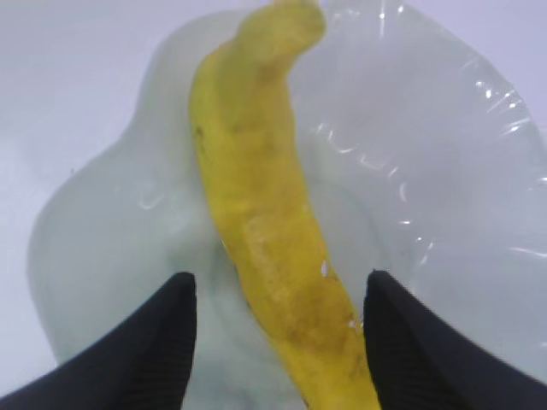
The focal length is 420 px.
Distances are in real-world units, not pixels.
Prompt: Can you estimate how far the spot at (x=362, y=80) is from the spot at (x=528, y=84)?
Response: It's about 13.6 cm.

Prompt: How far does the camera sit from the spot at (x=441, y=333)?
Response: About 8.5 cm from the camera.

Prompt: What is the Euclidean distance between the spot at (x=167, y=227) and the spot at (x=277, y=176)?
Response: My estimate is 5.7 cm.

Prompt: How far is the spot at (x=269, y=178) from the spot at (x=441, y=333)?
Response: 8.1 cm or so.

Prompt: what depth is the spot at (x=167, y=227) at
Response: That's 17.8 cm.

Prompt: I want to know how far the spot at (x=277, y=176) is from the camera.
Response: It's 15.2 cm away.

